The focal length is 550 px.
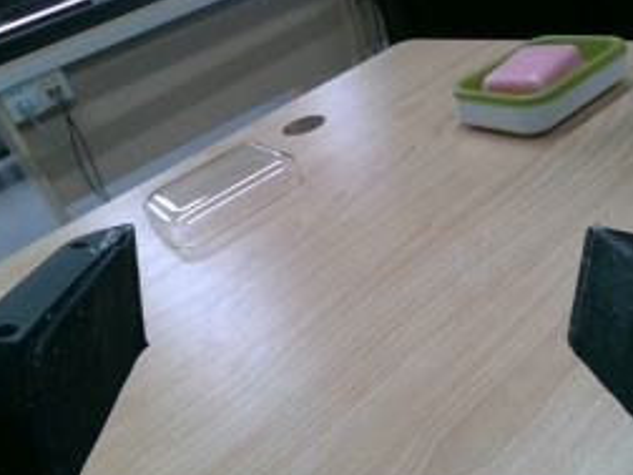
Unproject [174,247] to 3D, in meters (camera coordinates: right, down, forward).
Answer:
(-0.121, 0.009, 0.462)

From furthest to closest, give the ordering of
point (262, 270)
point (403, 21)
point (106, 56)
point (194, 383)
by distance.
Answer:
point (106, 56) → point (403, 21) → point (262, 270) → point (194, 383)

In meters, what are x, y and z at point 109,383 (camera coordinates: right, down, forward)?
(-0.033, 0.023, 0.085)

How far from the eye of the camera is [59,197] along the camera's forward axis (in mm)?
1578

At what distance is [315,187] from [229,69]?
1.375 meters

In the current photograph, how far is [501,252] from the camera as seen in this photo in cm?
33.7

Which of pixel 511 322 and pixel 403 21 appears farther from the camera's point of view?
pixel 403 21

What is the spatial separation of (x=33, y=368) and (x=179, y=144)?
1741 millimetres

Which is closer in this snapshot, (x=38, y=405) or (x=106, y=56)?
(x=38, y=405)

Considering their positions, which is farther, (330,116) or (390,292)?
(330,116)

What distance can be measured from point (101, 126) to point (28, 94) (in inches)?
8.25

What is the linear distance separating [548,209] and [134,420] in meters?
0.289

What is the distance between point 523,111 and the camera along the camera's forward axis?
0.423m

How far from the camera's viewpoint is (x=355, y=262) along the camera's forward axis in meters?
0.372

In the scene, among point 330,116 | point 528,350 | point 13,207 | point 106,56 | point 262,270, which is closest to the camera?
point 528,350

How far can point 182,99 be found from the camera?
1.686 meters

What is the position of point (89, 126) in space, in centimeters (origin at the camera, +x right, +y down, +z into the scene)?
(-65.9, -32.0, 156.3)

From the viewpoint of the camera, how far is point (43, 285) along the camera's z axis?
76mm

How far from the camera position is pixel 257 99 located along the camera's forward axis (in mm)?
1821

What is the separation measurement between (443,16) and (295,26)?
32.39 inches

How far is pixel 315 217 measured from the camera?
1.434ft

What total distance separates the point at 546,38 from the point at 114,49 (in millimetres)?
1331

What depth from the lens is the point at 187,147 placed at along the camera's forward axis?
68.72 inches
